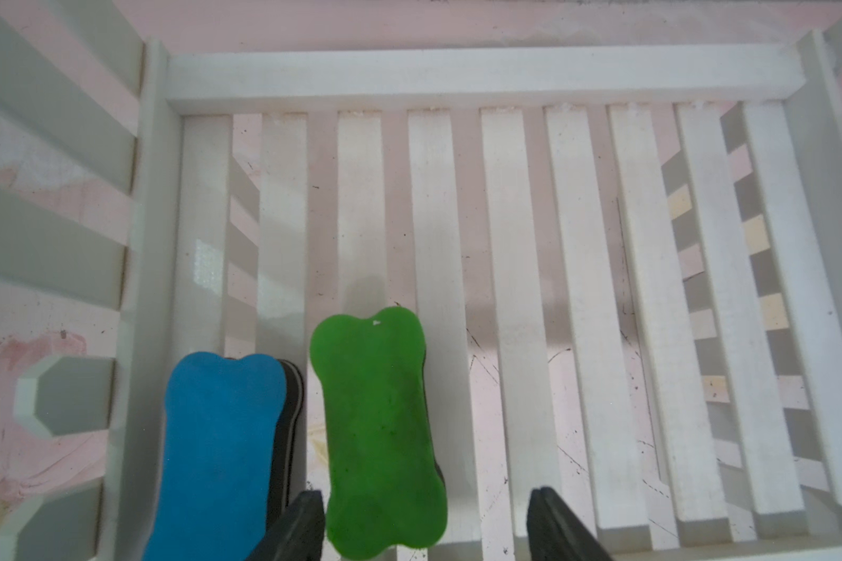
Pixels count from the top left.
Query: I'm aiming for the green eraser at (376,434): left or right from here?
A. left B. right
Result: A.
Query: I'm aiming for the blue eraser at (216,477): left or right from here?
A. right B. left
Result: B.
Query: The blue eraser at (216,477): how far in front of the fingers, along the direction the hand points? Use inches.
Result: 0.5 in
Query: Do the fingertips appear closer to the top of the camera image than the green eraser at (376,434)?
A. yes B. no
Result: B.
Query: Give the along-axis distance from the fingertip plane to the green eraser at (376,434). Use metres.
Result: 0.021 m
